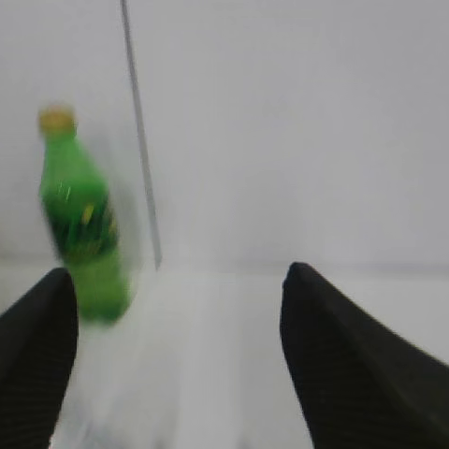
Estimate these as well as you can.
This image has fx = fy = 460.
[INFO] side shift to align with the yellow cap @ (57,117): 9.0 centimetres to the left.
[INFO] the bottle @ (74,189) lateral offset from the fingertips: 8.0 centimetres to the left.
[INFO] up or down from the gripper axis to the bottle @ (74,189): Down.
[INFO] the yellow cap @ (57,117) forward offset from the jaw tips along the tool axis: 25.3 centimetres.
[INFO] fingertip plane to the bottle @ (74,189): 23.9 centimetres.
